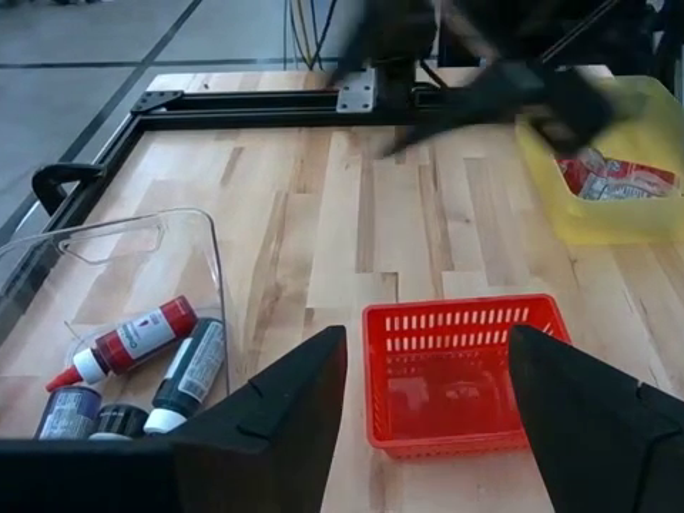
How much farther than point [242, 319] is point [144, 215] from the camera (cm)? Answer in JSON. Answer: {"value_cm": 12.0}
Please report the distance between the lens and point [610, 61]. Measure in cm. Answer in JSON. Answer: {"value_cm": 59.1}
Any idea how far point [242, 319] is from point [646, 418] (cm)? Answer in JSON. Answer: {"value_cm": 40.2}
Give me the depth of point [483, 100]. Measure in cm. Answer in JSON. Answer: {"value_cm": 23.3}
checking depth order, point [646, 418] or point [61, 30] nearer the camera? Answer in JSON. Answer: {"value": "point [646, 418]"}
